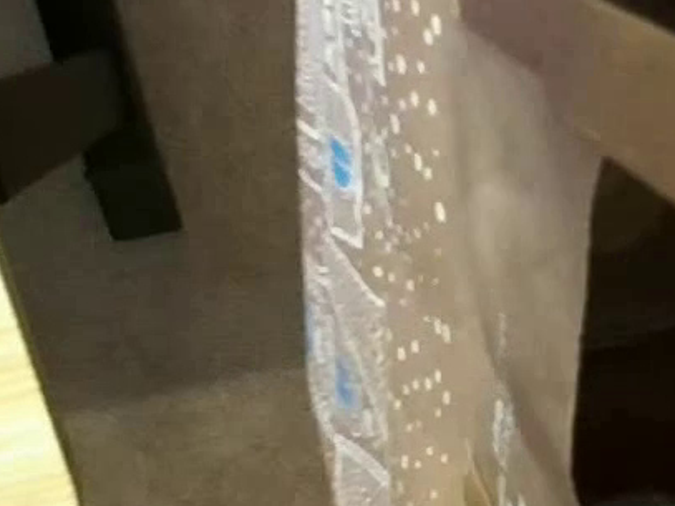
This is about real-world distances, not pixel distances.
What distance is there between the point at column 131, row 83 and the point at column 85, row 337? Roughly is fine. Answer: 33 cm.
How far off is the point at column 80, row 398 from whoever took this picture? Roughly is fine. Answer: 164 cm.
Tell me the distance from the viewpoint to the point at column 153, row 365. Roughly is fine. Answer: 163 cm.
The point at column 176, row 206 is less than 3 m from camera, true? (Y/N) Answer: Y.
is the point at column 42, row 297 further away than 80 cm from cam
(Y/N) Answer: Y.
